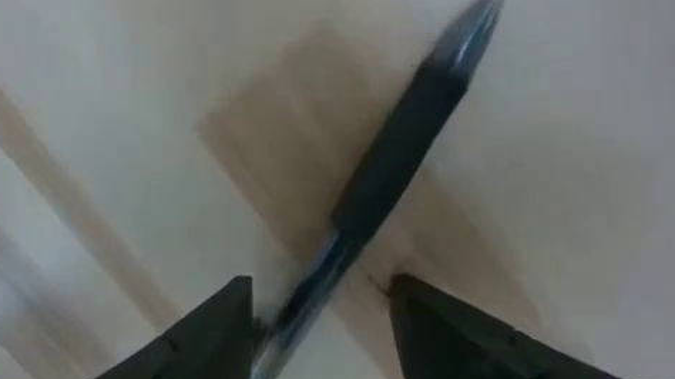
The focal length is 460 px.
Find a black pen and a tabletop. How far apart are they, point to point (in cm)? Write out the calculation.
Black pen: pixel (392, 187), depth ≈ 10.1 cm
Tabletop: pixel (34, 123), depth ≈ 11.5 cm
Gap in the image plane ≈ 8.8 cm
Depth gap = 11.5 − 10.1 = 1.4 cm
Straight-line distance = √(gap in the image plane² + depth gap²) = √(8.8² + 1.4²) = 8.9 cm
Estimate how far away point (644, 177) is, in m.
0.098
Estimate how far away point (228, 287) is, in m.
0.098
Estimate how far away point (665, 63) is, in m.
0.092
